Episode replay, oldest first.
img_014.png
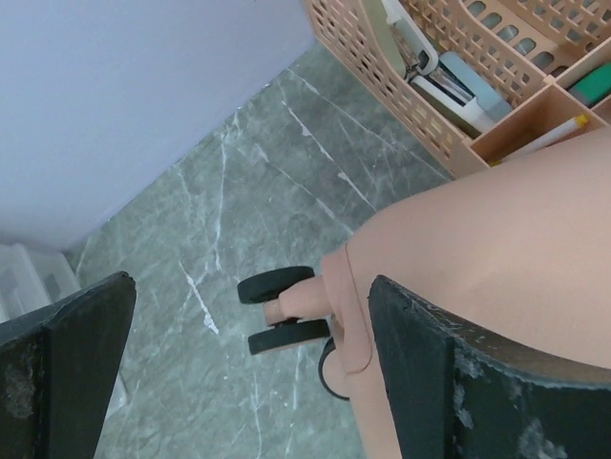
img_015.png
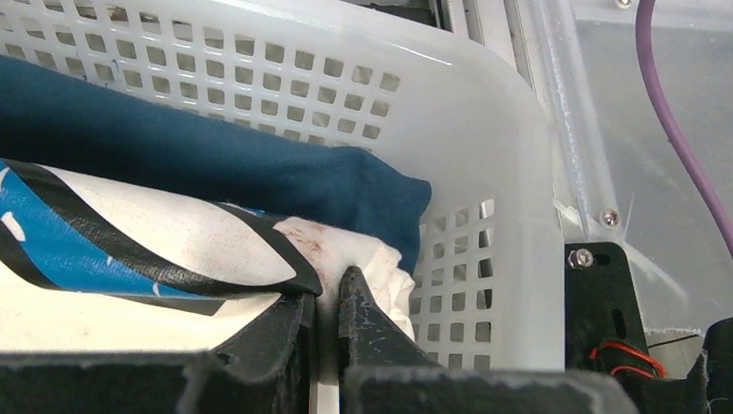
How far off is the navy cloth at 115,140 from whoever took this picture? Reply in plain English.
The distance between the camera and the navy cloth at 115,140 comes out to 0.178m.
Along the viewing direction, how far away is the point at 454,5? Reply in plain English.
From the viewpoint of this photo, the point at 454,5 is 0.303m away.
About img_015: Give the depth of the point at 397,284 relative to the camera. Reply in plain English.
The point at 397,284 is at a depth of 0.157m.
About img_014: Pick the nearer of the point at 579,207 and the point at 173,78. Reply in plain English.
Measured from the camera, the closer of the point at 579,207 and the point at 173,78 is the point at 579,207.
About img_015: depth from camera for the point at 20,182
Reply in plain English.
In camera coordinates, the point at 20,182 has a depth of 0.120m.
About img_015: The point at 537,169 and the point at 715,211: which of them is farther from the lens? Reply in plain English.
Between the point at 715,211 and the point at 537,169, the one that lies farther from the camera is the point at 715,211.
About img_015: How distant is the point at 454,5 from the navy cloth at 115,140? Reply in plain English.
A straight line from the navy cloth at 115,140 to the point at 454,5 would be 0.224m long.
